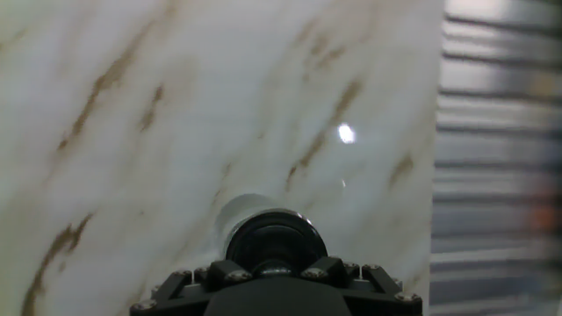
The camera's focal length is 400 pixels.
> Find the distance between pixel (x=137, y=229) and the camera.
Estimated at 34 cm.
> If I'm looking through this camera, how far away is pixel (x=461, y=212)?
Maybe 43 cm.
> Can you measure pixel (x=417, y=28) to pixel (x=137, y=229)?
Around 33 cm, point to point.
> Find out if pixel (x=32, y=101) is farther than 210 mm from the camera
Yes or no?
yes
